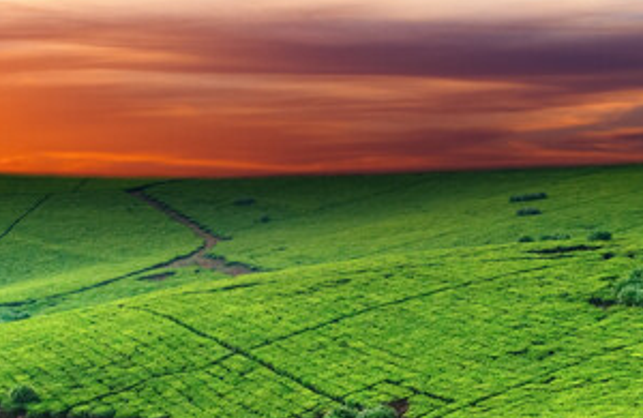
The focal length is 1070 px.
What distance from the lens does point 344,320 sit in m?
79.5

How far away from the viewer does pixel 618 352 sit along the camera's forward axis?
2544 inches

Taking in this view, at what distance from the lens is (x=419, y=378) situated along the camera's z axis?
66.8 m

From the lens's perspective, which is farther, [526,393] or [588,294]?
[588,294]

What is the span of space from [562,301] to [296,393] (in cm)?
2132

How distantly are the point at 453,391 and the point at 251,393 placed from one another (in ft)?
42.5

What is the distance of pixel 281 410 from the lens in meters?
64.9

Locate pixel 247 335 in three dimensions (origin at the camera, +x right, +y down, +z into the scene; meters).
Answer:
(-5.45, 9.28, 78.52)

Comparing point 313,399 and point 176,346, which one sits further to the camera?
point 176,346

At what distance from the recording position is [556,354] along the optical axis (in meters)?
66.7

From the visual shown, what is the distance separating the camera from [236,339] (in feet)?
256

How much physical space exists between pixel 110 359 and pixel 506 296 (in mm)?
29245

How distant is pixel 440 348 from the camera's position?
234 ft

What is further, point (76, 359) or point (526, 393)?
point (76, 359)

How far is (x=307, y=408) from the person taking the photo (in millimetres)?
64830

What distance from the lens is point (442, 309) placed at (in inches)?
3115

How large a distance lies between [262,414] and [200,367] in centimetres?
1014

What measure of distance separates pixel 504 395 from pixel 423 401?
4717 mm

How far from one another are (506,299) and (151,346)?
2625 cm

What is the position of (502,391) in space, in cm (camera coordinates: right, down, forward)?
(1036, 1046, 6250)

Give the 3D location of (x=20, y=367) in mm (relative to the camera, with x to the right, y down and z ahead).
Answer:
(-21388, 11284, 75198)
